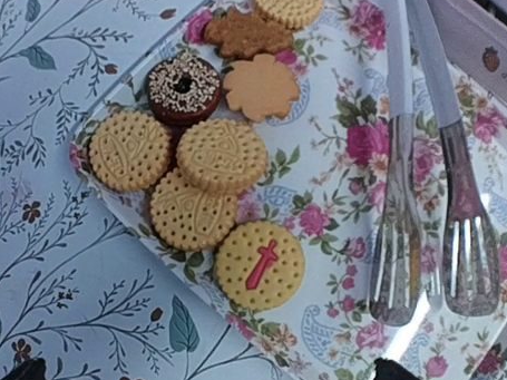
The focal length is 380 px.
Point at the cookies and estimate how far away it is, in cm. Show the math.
Location: (222, 155)
Endpoints: (176, 158), (267, 158)
Span in the image = 267 - 176 = 91 px
True span ≈ 4.8 cm
Depth = focal length · true span / span in the image = 380 · 4.8 / 91 = 20.0 cm
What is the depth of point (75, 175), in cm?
22.8
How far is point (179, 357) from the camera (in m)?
0.202
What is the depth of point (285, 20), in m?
0.224
